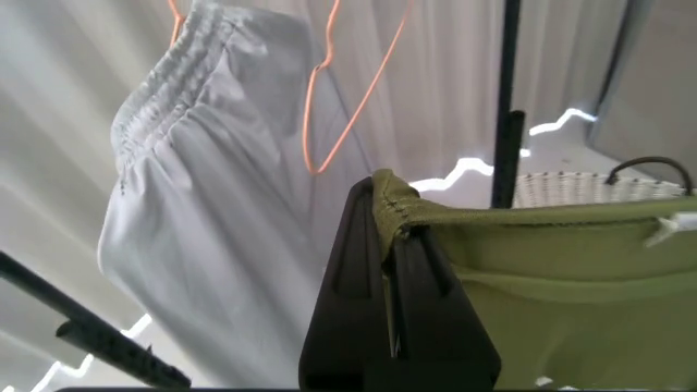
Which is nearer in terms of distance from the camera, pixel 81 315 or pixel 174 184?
pixel 174 184

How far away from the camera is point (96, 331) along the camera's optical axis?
524 millimetres

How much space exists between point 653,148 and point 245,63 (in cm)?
159.0

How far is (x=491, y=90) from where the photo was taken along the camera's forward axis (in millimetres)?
1328

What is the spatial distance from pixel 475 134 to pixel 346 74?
2.182 ft

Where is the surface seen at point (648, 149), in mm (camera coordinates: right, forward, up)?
(1163, 1340, 181)

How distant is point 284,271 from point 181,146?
0.672 feet

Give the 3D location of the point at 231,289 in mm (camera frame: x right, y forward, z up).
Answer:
(-122, 377, -99)

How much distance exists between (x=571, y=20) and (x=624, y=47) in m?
0.244

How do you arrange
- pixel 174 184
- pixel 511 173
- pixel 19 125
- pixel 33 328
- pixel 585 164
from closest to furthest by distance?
pixel 174 184, pixel 511 173, pixel 19 125, pixel 33 328, pixel 585 164

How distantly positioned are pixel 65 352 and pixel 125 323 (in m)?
0.198

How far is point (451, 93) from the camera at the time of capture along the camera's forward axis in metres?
1.282

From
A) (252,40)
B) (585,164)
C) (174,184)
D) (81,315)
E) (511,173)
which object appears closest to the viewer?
(174,184)

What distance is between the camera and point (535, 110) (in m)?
1.479

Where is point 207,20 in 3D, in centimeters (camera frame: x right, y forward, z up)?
(-13.7, 34.6, 17.5)

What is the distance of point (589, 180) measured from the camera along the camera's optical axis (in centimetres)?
81.6

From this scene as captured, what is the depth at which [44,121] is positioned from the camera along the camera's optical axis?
2.837ft

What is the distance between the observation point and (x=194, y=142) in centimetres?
32.6

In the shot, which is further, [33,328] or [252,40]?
[33,328]

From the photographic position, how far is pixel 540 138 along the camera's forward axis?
5.254 feet

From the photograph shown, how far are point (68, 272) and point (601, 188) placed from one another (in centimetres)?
153.6

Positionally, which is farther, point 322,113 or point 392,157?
point 392,157

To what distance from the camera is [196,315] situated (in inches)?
14.02
